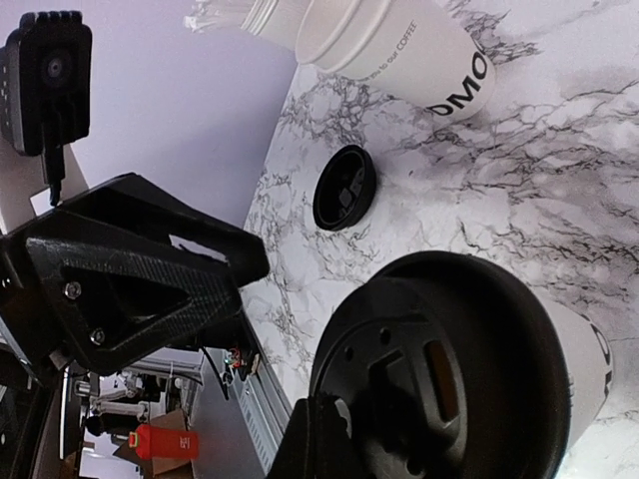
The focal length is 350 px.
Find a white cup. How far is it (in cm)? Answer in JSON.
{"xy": [402, 47], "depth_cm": 17.1}
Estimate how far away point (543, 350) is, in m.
0.06
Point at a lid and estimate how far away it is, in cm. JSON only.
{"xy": [346, 185], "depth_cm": 35.7}
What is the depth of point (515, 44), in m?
0.19
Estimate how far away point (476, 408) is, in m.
0.05
